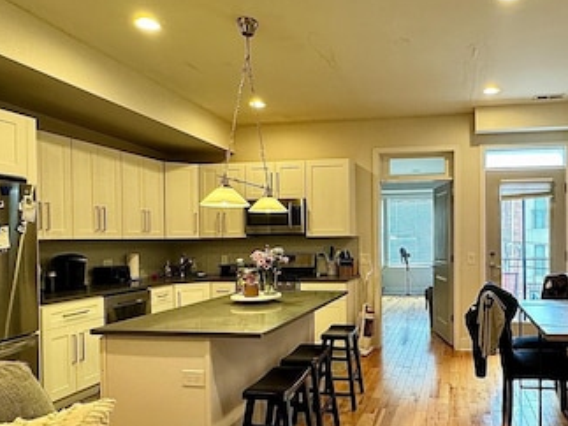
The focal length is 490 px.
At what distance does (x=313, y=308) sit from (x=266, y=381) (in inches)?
26.0

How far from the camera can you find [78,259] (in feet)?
16.0

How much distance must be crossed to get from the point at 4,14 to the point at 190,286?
3.16m

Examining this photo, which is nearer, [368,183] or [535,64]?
[535,64]

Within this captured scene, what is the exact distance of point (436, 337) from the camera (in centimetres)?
629

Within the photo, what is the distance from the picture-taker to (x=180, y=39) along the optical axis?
3882mm

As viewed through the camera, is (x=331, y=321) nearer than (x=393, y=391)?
No

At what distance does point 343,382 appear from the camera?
178 inches

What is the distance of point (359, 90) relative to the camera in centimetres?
492

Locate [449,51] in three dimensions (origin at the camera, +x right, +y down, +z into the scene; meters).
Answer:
(1.32, -1.27, 3.77)

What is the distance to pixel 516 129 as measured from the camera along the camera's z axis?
5.18 m

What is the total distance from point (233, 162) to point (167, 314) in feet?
11.4

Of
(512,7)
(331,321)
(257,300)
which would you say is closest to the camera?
(512,7)

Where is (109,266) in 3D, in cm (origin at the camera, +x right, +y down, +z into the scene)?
(-174, 58, 560)

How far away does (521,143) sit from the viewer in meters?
5.45

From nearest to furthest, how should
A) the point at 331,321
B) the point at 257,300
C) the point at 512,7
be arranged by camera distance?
the point at 512,7 < the point at 257,300 < the point at 331,321

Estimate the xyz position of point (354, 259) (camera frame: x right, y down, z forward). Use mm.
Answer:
(892, 576, 5909)

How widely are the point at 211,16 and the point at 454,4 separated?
1578mm

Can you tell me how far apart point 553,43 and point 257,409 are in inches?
135

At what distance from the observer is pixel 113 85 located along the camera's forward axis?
14.3 feet

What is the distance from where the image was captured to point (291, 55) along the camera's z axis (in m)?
4.06

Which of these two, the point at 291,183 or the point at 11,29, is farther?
the point at 291,183

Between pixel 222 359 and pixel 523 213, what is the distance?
4.37 metres
